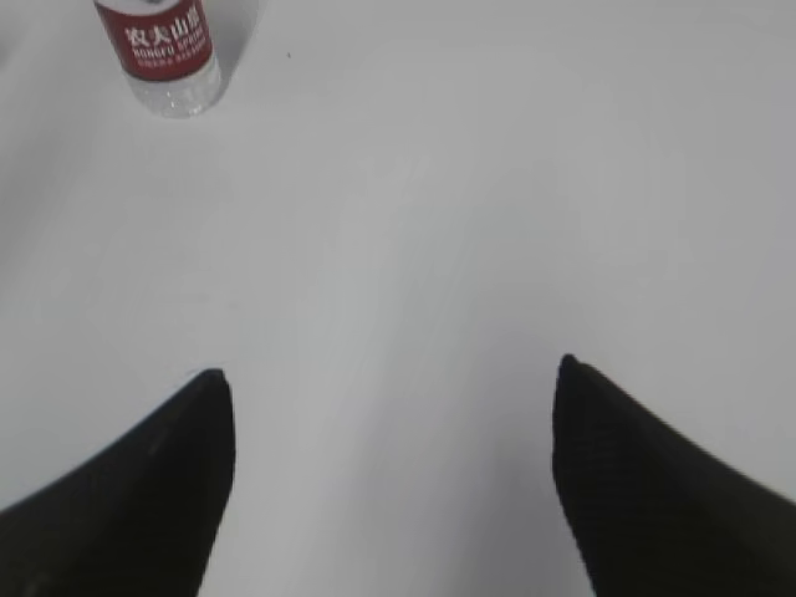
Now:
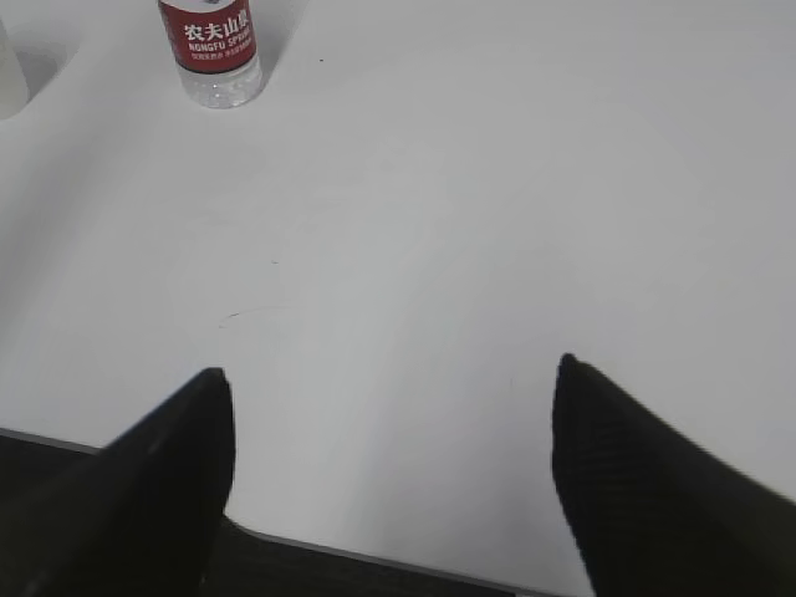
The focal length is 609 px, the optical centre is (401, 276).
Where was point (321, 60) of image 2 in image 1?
[289, 55]
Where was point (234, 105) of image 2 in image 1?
[192, 112]
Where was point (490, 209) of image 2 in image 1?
[480, 231]
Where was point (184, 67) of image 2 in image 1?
[131, 75]
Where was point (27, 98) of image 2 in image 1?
out of view
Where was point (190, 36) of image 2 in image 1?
[134, 41]
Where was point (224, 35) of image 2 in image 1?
[172, 39]
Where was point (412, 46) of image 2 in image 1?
[390, 35]
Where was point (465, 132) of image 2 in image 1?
[451, 138]
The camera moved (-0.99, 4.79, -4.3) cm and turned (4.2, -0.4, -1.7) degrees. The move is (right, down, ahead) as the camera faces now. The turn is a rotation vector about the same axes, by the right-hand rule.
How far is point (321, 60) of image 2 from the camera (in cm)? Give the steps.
In image 1: (289, 55)
Lens distortion: small
Corrected for the turn = (289, 55) rotated by (-4.2, 0.4, 1.7) degrees = (302, 101)
Disparity in y = 101 − 60 = 41 px
Pixels from centre = 101 − 276 = -175 px
Depth = (focal length × move down − pixels from centre × move ahead) ÷ disparity = (609 × 4.79 − (-175) × (-4.3)) ÷ 41 = (2917.11 − 752.5) ÷ 41 = 2164.61 ÷ 41 = 52.8 cm
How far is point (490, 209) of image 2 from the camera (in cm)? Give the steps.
In image 1: (480, 231)
Lens distortion: small
Corrected for the turn = (480, 231) rotated by (-4.2, 0.4, 1.7) degrees = (485, 278)
Disparity in y = 278 − 209 = 69 px
Pixels from centre = 278 − 276 = 2 px
Depth = (focal length × move down − pixels from centre × move ahead) ÷ disparity = (609 × 4.79 − 2 × (-4.3)) ÷ 69 = (2917.11 − (-8.6)) ÷ 69 = 2925.71 ÷ 69 = 42.4 cm
